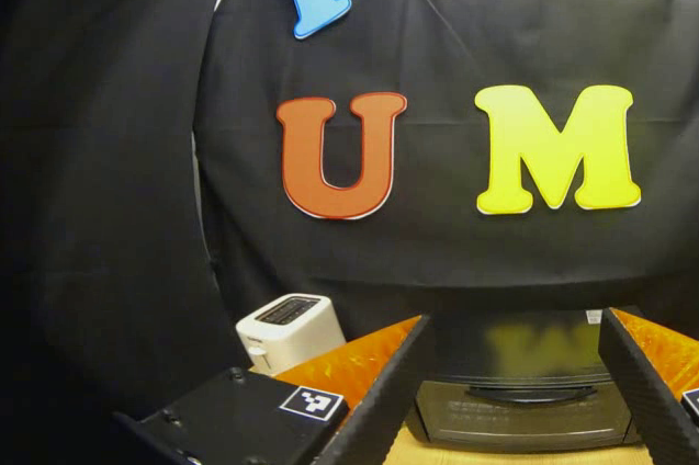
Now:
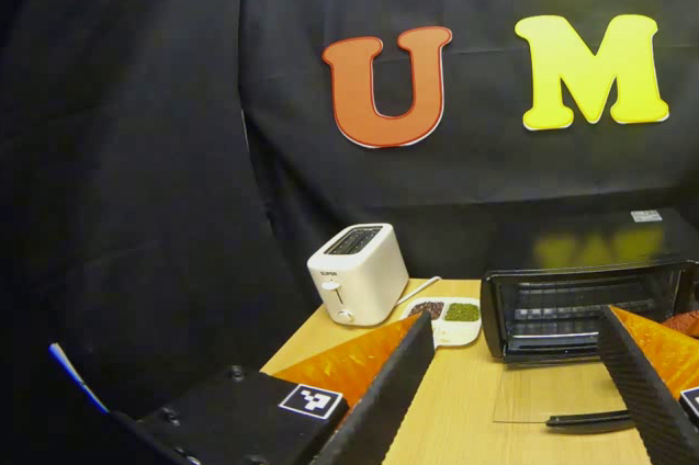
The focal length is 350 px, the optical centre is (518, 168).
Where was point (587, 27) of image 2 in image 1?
[554, 100]
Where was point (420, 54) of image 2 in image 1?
[373, 122]
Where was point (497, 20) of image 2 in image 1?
[457, 88]
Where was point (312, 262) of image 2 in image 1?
[241, 326]
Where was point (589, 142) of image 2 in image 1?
[550, 228]
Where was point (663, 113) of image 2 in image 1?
[634, 198]
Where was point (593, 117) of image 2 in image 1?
[554, 202]
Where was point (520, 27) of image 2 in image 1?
[481, 98]
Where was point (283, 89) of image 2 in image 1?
[236, 143]
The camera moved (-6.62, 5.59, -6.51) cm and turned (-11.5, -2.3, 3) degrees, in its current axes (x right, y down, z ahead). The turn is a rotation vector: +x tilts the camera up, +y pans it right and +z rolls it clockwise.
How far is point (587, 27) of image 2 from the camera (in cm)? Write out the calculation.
In image 1: (554, 100)
Lens distortion: too large to triangulate
Depth by eye ≈ 72.5 cm
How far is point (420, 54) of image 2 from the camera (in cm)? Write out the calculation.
In image 1: (373, 122)
Lens distortion: too large to triangulate
Depth by eye ≈ 71.8 cm
